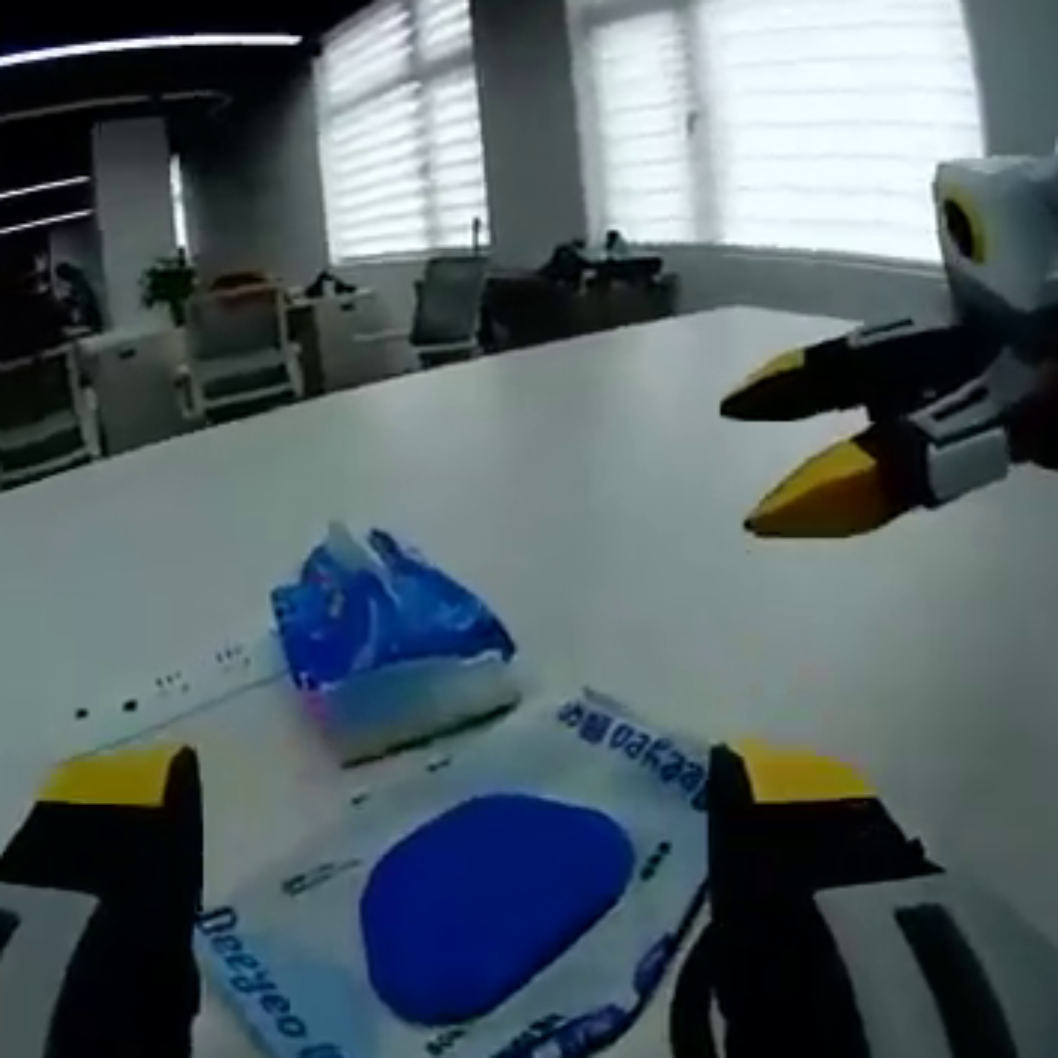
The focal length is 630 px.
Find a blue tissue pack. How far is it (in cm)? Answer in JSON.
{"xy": [398, 659], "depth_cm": 28.8}
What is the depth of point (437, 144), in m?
3.466
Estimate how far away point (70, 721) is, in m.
0.301
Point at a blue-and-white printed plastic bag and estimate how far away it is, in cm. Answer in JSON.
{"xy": [279, 945], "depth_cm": 16.8}
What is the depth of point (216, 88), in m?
4.564
